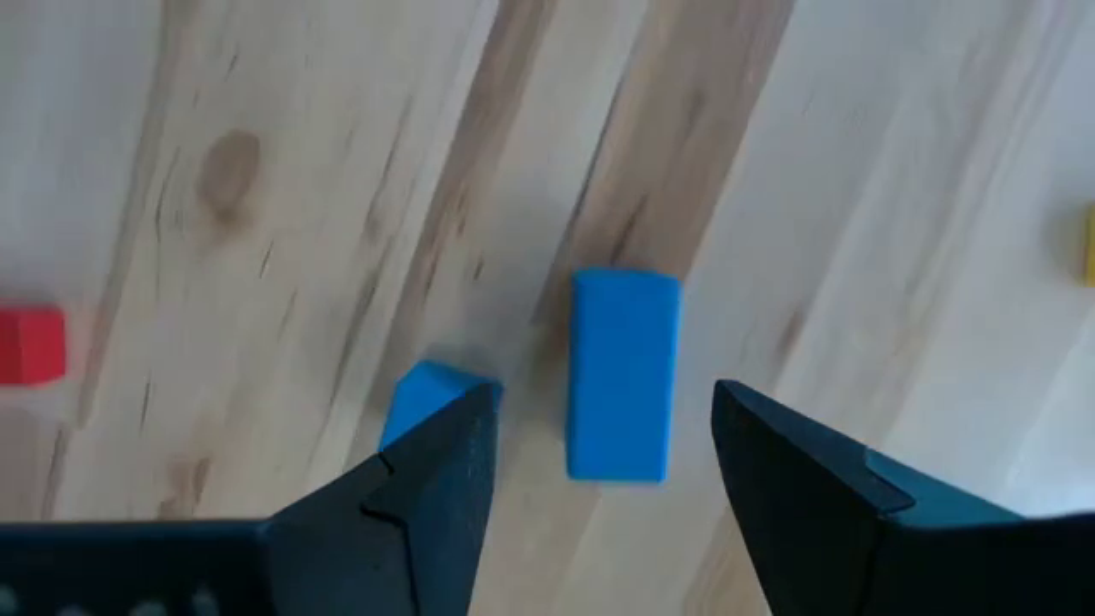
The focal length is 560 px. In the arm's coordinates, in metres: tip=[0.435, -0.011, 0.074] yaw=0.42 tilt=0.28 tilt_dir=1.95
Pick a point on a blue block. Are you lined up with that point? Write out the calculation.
Blue block: at (625, 308)
Spot straight below the gripper: (593, 359)
Error right in the image ≈ 0.009 m
Error up in the image ≈ 0.015 m
Image right, in the arm's axes = (cos(yaw), sin(yaw)) = (cos(0.42), sin(0.42)) = (0.913, 0.408)
Image up, in the arm's axes = (-sin(yaw), cos(yaw)) = (-0.408, 0.913)
Move = error right × image right + error up × image up = 0.009 × (0.913, 0.408) + 0.015 × (-0.408, 0.913) = (0.002, 0.017) m
Goal = tip + move = (0.435, -0.011) + (0.002, 0.017) = (0.437, 0.006) m
Length of the move = √(0.002² + 0.017²) = 0.017 m
Lined up (within 0.02 m)? 0.017 < 0.02, so yes
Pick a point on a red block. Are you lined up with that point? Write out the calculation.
Red block: at (31, 324)
Spot straight below the gripper: (593, 359)
Error right in the image ≈ -0.182 m
Error up in the image ≈ 0.008 m
Image right, in the arm's axes = (cos(yaw), sin(yaw)) = (cos(0.42), sin(0.42)) = (0.913, 0.408)
Image up, in the arm's axes = (-sin(yaw), cos(yaw)) = (-0.408, 0.913)
Move = error right × image right + error up × image up = -0.182 × (0.913, 0.408) + 0.008 × (-0.408, 0.913) = (-0.169, -0.067) m
Goal = tip + move = (0.435, -0.011) + (-0.169, -0.067) = (0.266, -0.078) m
Length of the move = √((-0.169)² + (-0.067)²) = 0.182 m
Lined up (within 0.02 m)? 0.182 ≥ 0.02, so no
